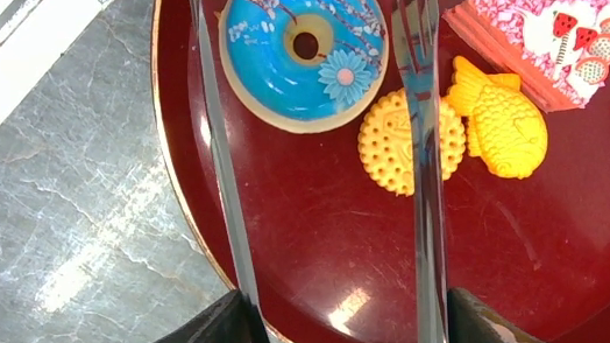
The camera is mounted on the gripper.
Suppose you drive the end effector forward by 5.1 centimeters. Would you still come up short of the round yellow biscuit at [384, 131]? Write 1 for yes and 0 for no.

1

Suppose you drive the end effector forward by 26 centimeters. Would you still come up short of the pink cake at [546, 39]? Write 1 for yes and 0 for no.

0

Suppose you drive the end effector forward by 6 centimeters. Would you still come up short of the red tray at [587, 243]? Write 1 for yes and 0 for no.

1

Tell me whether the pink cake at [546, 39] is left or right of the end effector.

Right.

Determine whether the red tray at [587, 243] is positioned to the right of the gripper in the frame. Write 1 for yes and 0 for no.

1

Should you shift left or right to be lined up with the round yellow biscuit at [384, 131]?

Right.

